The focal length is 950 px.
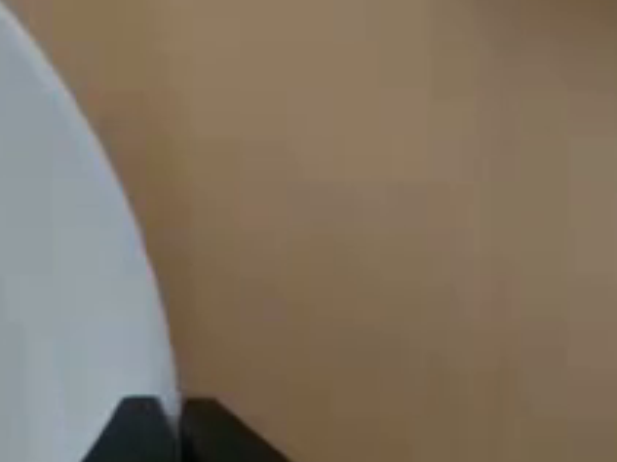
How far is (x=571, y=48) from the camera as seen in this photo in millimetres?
161

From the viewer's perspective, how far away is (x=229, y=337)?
0.515 ft

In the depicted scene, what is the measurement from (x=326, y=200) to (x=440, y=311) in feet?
0.082

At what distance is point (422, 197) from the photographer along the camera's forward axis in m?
0.159

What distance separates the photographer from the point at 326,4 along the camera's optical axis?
6.44 inches

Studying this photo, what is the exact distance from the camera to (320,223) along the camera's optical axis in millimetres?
159

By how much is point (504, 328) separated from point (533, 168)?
25mm

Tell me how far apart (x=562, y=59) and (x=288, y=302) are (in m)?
0.057

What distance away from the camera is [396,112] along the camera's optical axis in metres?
0.161

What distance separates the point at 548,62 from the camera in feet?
0.528

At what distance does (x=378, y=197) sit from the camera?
159 millimetres

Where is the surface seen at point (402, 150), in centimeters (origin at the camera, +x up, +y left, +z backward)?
(1.3, -1.4, -16.0)

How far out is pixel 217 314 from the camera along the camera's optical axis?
0.516 ft

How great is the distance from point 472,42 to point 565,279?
40 mm

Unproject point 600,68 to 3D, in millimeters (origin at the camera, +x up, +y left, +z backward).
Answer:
(25, -43, -160)

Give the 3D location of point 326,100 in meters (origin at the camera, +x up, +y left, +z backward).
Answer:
(0.021, -0.002, -0.161)

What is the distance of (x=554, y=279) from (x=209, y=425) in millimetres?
78

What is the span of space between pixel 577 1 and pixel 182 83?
0.063m
